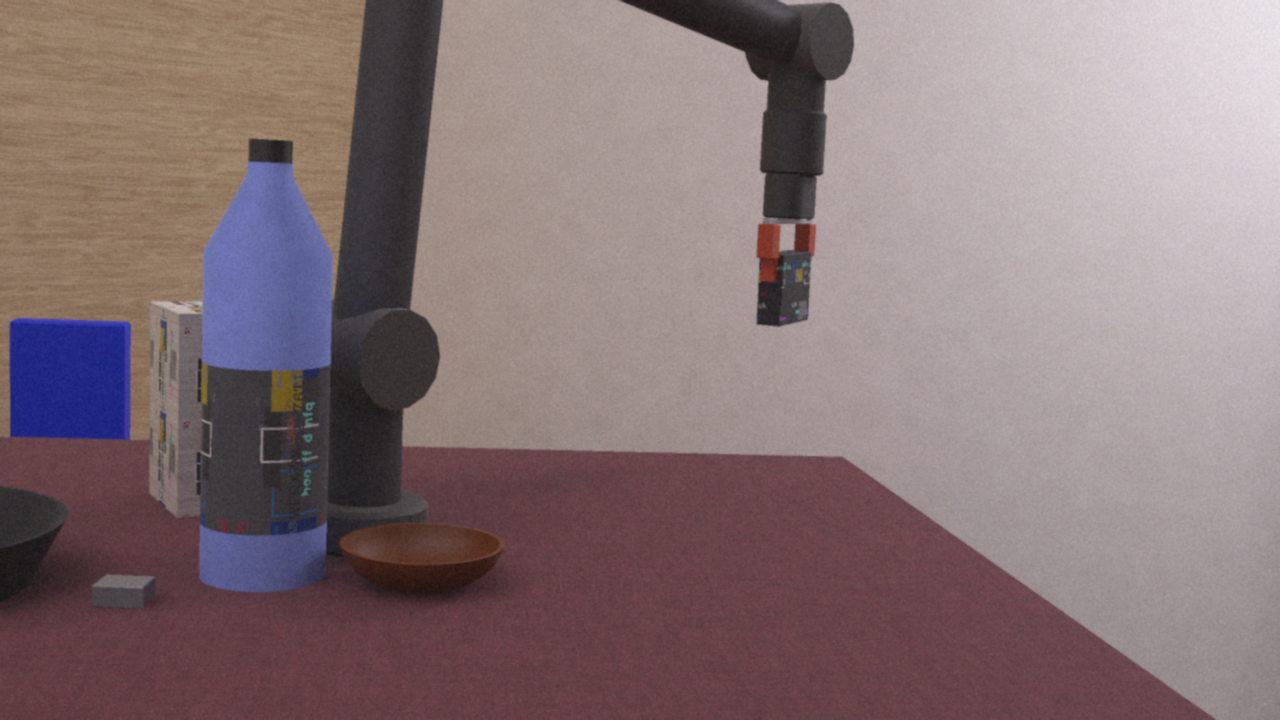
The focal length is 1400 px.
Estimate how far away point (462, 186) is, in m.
4.226
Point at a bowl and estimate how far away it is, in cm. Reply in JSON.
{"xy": [422, 550], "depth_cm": 105.5}
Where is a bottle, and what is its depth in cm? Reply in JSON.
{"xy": [265, 385], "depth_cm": 95.6}
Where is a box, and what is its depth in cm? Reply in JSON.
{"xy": [785, 291], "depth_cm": 145.7}
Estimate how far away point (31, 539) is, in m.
0.912
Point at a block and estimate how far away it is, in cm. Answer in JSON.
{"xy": [123, 591], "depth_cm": 92.0}
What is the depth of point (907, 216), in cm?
337.6
